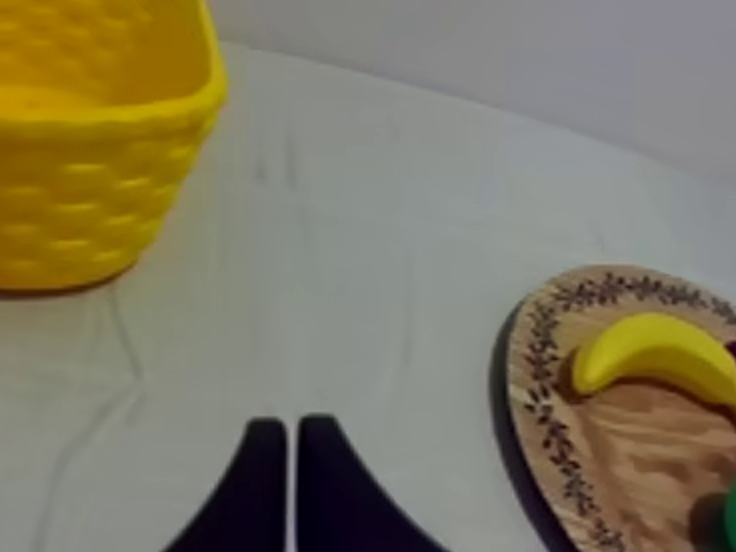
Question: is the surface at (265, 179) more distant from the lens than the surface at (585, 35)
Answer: No.

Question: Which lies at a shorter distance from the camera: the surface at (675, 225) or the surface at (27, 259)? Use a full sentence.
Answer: Between the surface at (675, 225) and the surface at (27, 259), the one more in the foreground is the surface at (27, 259).

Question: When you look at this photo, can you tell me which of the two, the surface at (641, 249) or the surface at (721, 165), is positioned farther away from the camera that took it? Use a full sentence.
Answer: Ranking the surface at (641, 249) and the surface at (721, 165) by depth, the farther comes out as the surface at (721, 165).

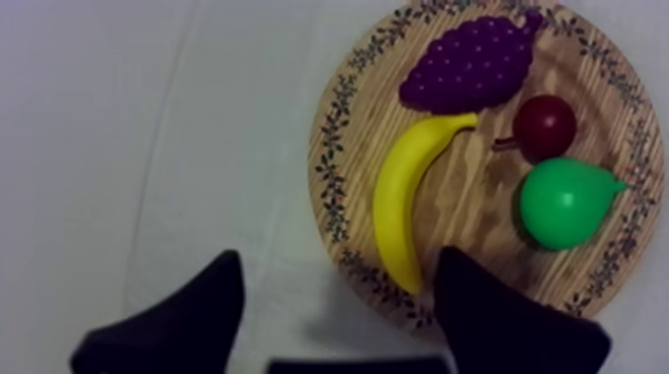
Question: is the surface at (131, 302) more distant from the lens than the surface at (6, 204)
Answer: Yes.

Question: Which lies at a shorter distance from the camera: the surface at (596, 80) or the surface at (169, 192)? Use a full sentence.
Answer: Between the surface at (596, 80) and the surface at (169, 192), the one more in the foreground is the surface at (596, 80).

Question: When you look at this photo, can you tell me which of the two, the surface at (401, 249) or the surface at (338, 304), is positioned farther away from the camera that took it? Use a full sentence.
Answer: Ranking the surface at (401, 249) and the surface at (338, 304) by depth, the farther comes out as the surface at (338, 304).

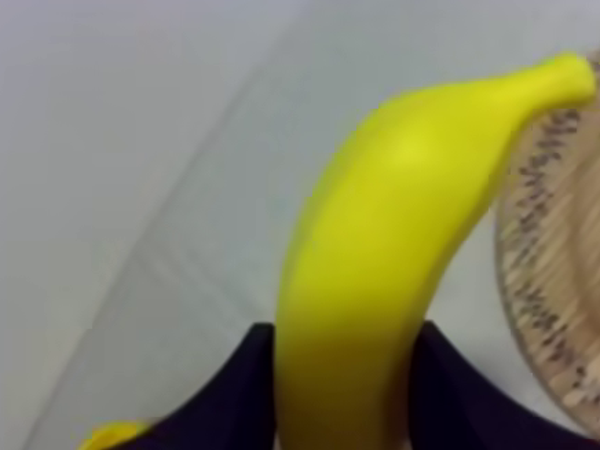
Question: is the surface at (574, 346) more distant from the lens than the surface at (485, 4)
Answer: No.

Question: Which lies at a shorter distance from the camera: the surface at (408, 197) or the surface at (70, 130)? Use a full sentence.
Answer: Between the surface at (408, 197) and the surface at (70, 130), the one more in the foreground is the surface at (408, 197).

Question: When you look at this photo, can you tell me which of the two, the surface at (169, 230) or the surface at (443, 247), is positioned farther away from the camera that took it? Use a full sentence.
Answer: Ranking the surface at (169, 230) and the surface at (443, 247) by depth, the farther comes out as the surface at (169, 230).

